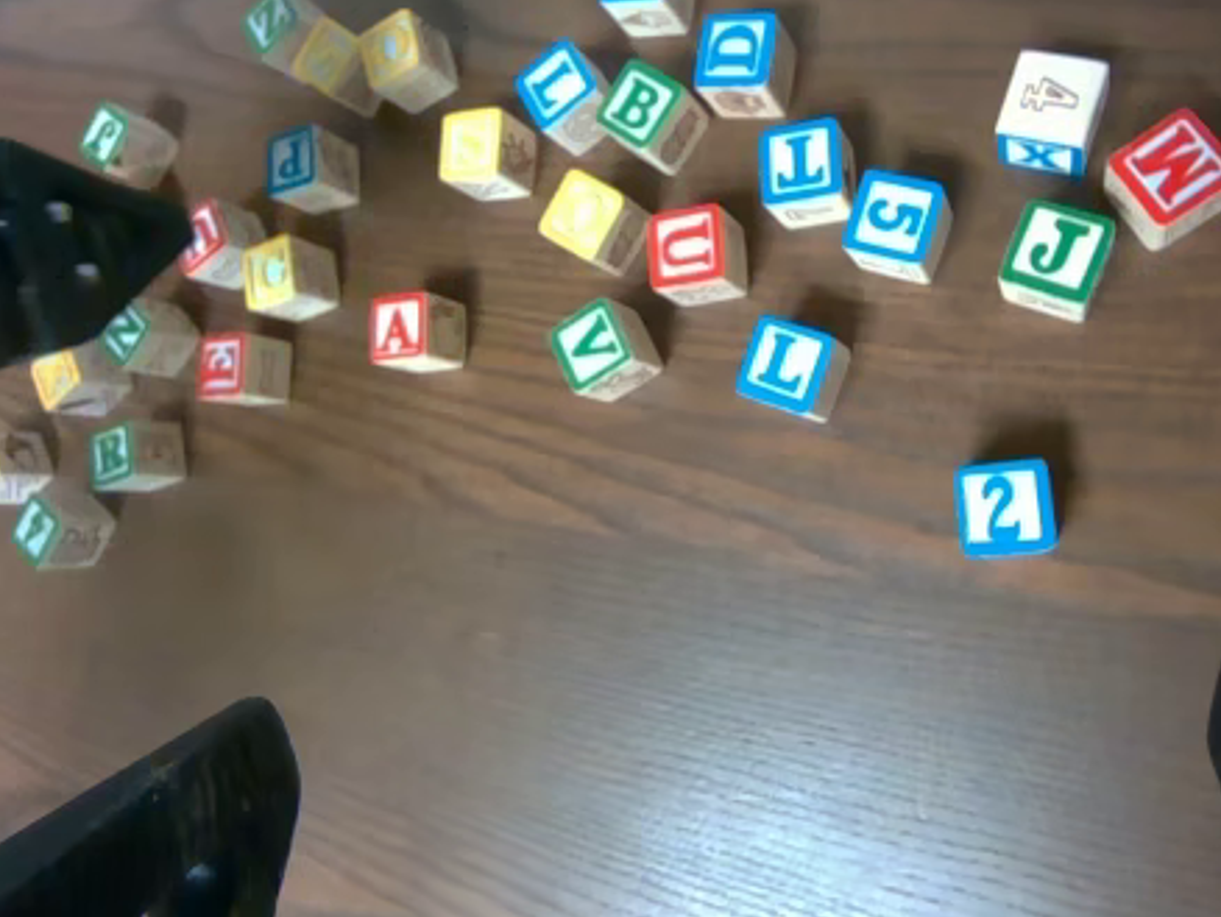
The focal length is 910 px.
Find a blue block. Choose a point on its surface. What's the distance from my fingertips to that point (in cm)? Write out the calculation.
Where the fingertips would meet: pixel (719, 749), depth: about 9.5 cm
Blue block: pixel (999, 489), depth: about 29.8 cm
Forward = object depth - fingertip depth = 29.8 - 9.5 = 20.3 cm
Right of the fingertips: about 9.2 cm
Down from the fingertips: about -1.1 cm
Distance = sqrt(forward^2 + right^2 + down^2) = sqrt(20.3^2 + 9.2^2 + (-1.1)^2) = 22.3 cm
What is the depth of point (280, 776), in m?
0.095
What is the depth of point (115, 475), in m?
0.446
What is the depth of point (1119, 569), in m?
0.309
